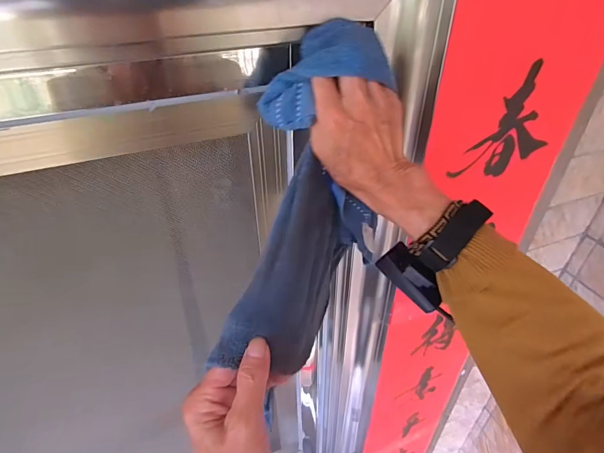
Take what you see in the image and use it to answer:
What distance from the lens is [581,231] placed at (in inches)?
29.83

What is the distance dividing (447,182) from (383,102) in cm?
18.4

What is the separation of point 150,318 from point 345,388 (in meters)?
0.587

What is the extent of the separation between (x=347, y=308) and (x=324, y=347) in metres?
0.164

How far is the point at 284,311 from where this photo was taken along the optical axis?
303 mm

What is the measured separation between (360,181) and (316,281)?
3.96 inches

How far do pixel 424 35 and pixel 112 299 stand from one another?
3.089ft

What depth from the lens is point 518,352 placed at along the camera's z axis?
297mm

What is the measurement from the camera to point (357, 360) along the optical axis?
686 millimetres

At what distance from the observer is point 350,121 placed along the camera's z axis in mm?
315

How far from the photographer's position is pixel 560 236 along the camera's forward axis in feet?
2.406

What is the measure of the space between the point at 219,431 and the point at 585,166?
0.698 m

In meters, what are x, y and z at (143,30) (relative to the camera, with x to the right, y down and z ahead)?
(-0.163, -0.202, 0.379)

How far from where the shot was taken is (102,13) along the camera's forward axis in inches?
13.56

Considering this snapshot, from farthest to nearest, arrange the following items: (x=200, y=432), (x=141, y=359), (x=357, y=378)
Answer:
(x=141, y=359), (x=357, y=378), (x=200, y=432)

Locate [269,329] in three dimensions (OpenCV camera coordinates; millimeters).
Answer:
(-26, 82, 293)

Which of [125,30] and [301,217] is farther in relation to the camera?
[125,30]

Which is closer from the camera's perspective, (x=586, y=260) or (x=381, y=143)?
(x=381, y=143)

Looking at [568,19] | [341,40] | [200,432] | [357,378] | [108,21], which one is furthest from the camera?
[357,378]

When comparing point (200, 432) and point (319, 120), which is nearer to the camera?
point (200, 432)

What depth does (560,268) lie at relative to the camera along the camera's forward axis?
0.817 meters

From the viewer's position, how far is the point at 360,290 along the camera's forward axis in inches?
22.23

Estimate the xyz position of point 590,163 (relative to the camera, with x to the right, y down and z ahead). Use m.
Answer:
(0.492, -0.107, 0.631)
